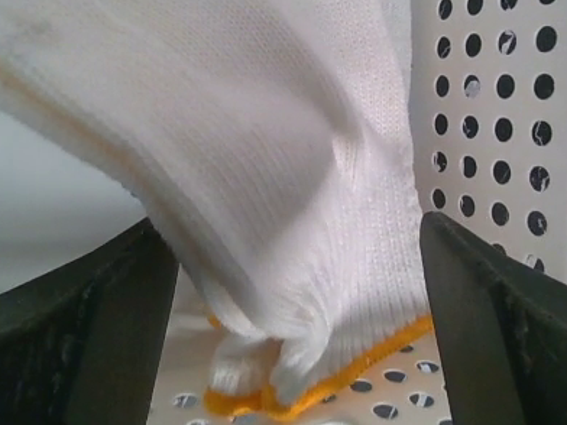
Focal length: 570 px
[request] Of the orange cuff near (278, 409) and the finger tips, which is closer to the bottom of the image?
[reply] The orange cuff near (278, 409).
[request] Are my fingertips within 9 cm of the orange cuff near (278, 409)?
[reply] Yes.
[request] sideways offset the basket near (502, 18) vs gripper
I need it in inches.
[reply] Right 2.7 in.
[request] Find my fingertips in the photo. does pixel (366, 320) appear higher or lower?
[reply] Lower.
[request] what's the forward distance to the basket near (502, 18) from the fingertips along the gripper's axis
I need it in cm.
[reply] 7.9 cm.
